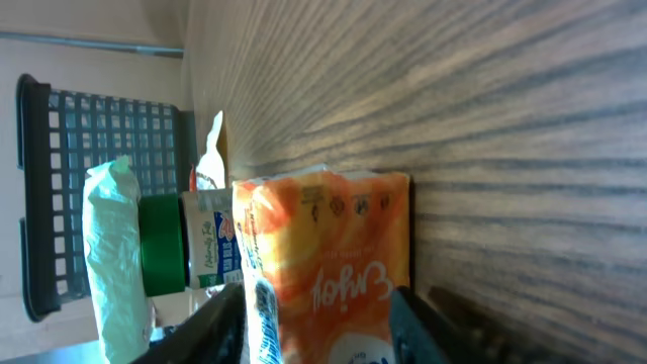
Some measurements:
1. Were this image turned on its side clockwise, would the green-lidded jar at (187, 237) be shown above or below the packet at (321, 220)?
above
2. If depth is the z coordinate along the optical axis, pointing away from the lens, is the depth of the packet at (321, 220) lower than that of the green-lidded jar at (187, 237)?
yes
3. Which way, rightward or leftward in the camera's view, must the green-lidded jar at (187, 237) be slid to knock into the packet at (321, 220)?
rightward
